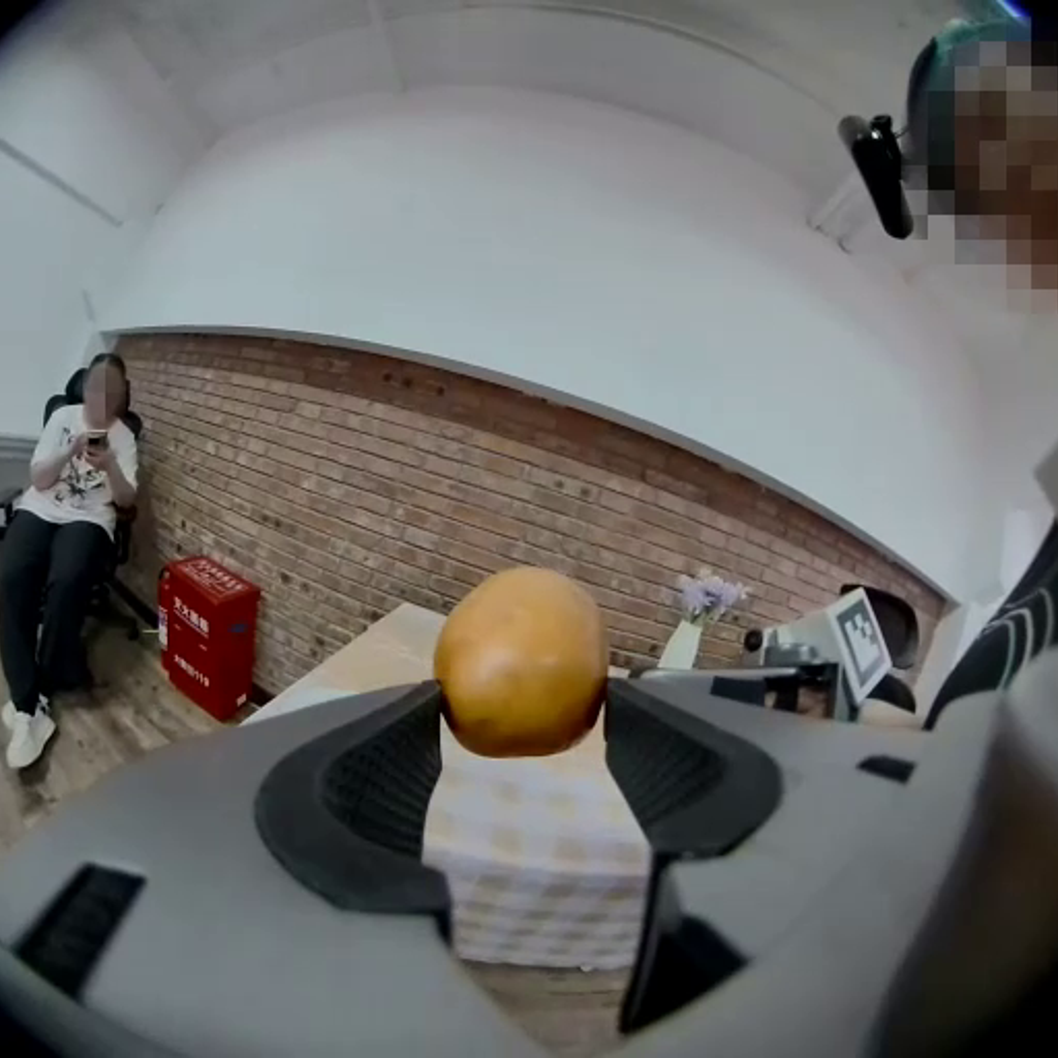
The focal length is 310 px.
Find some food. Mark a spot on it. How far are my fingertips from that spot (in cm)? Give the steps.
Where the fingertips would meet: pixel (545, 671), depth: about 11.0 cm
Food: pixel (521, 647), depth: about 7.4 cm
Ahead = object depth - fingertip depth = 7.4 - 11.0 = -3.6 cm
Right of the fingertips: about -0.9 cm
Down from the fingertips: about -2.4 cm
Total distance = sqrt(ahead^2 + right^2 + down^2) = sqrt((-3.6)^2 + (-0.9)^2 + (-2.4)^2) = 4.4 cm
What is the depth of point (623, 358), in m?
0.809
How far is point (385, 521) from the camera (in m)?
0.955
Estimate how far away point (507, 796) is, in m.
0.314
